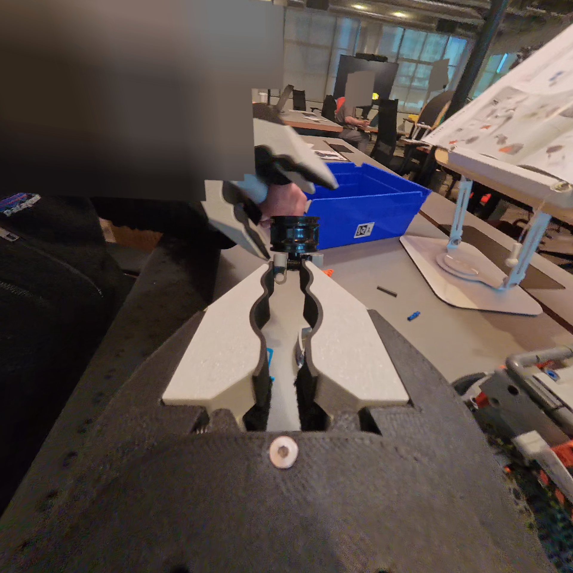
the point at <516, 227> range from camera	2055mm
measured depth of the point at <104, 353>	227mm
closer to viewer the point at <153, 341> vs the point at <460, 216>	the point at <153, 341>
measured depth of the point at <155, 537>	39mm
